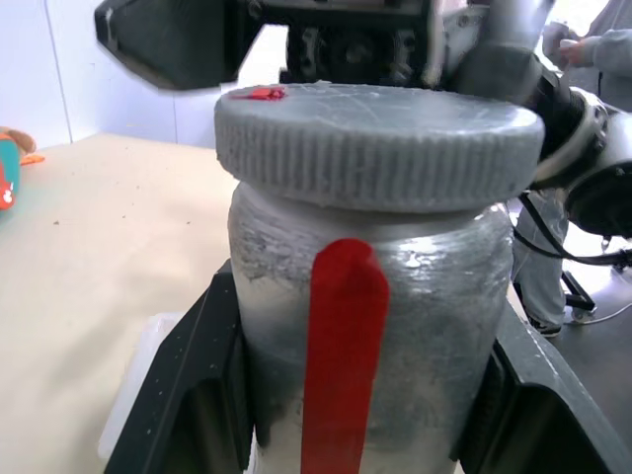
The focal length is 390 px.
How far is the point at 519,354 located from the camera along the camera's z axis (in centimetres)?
6.2

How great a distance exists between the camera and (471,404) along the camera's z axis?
6.4cm

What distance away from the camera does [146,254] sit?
1.334ft

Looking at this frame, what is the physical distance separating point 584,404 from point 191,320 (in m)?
0.062

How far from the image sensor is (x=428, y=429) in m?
0.061

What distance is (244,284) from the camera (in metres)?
0.062

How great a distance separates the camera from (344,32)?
12.2 centimetres

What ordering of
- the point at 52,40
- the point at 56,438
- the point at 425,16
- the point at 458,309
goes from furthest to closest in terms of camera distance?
the point at 52,40
the point at 56,438
the point at 425,16
the point at 458,309

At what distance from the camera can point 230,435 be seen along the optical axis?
0.061 meters

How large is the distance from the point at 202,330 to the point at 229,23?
8.7 centimetres

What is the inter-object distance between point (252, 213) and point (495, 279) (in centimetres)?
3.8

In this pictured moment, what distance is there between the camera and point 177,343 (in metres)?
0.062

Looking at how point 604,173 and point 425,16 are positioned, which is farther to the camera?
point 604,173

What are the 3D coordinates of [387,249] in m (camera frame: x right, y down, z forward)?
(0.010, 0.002, 0.055)

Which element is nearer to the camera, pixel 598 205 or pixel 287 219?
pixel 287 219

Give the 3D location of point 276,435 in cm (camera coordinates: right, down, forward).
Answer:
(-0.6, 3.4, 6.6)

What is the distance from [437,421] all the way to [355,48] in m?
0.110

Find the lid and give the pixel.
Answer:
[377, 141]
